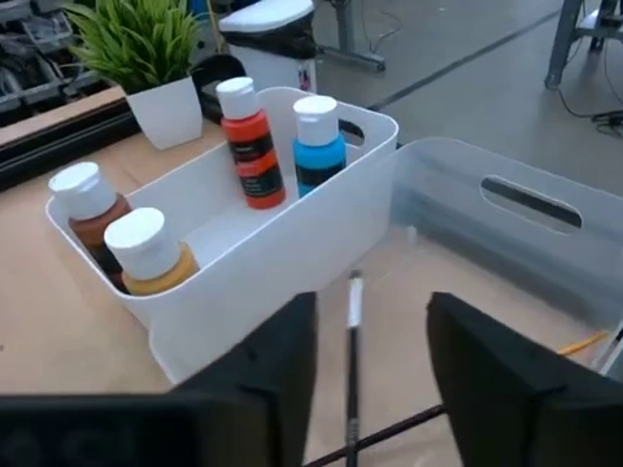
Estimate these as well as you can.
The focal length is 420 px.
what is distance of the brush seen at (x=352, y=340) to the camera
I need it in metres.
0.23 metres.
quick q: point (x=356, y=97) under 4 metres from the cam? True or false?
True.
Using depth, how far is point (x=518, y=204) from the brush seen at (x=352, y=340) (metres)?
0.12 metres.
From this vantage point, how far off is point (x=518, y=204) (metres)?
0.23 metres.
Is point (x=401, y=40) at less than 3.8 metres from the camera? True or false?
True.
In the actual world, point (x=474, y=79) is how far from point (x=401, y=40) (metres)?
0.84 metres.
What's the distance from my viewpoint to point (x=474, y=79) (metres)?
2.43 metres.
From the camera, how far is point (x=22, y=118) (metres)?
1.72 metres.
